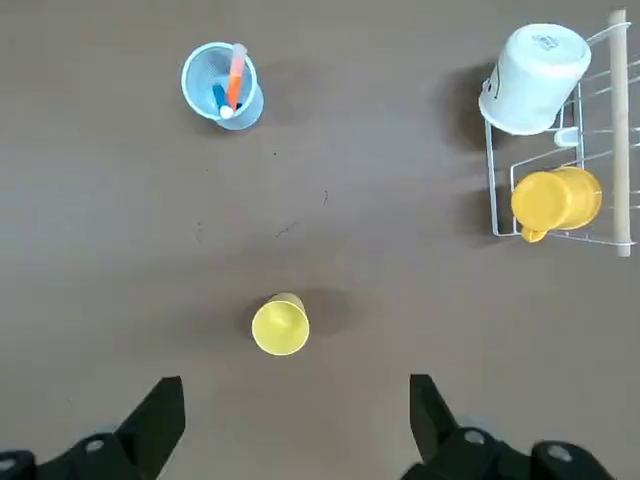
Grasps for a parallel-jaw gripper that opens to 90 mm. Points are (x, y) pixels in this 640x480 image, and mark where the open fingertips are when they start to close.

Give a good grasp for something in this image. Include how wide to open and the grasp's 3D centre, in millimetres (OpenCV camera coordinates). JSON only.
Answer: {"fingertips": [[256, 303], [314, 321]], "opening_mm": 90, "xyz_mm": [-54, 106, 583]}

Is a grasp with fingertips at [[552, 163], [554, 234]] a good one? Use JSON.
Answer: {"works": true}

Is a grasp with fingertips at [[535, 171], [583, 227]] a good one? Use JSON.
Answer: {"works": false, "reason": "slips"}

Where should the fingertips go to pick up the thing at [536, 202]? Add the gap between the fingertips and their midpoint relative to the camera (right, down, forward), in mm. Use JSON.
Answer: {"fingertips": [[559, 161], [560, 237]], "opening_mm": 87, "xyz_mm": [272, -48, 437]}

